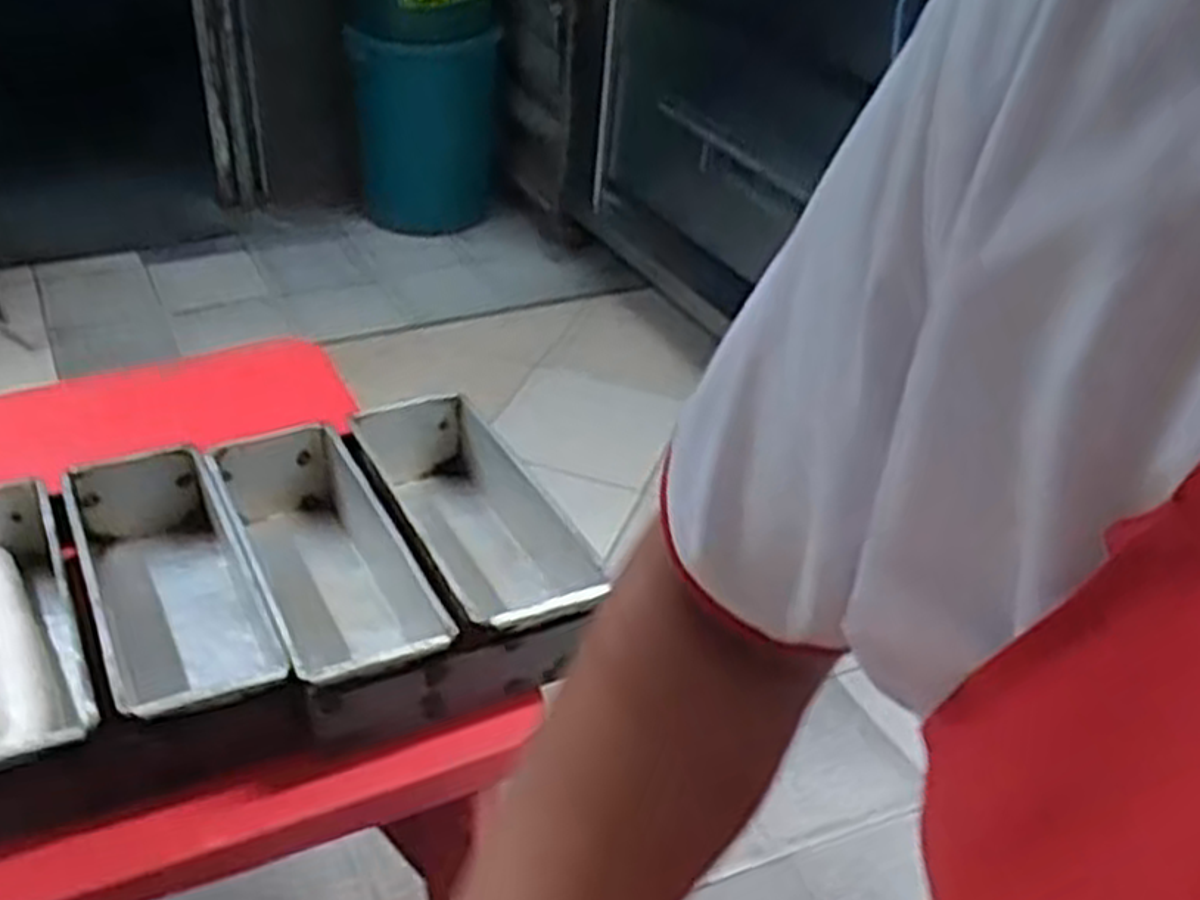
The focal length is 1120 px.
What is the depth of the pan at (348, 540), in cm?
100.9
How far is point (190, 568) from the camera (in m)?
0.935
